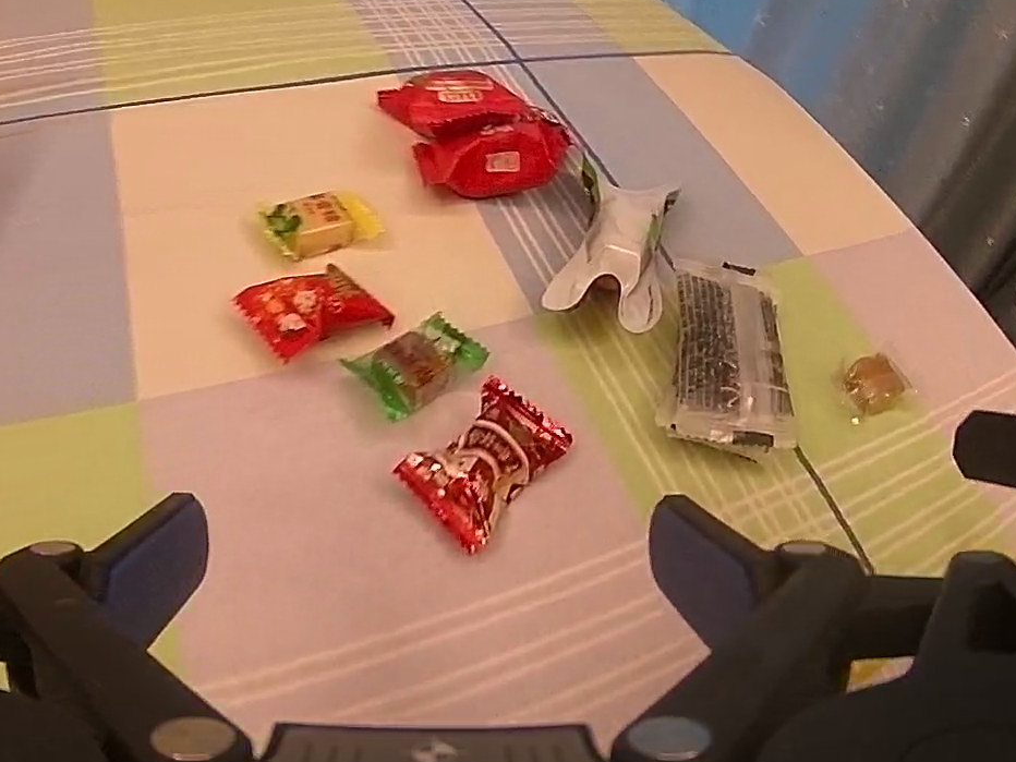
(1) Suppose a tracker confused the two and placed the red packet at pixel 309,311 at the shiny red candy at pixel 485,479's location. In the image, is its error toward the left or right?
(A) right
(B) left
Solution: (A) right
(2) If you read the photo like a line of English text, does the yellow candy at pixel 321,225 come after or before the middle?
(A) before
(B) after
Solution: (A) before
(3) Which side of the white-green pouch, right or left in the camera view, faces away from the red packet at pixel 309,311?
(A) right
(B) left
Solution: (A) right
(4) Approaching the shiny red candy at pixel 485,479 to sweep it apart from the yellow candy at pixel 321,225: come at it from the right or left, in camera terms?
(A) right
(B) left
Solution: (B) left
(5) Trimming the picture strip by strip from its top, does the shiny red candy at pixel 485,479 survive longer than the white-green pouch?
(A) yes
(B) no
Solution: (A) yes
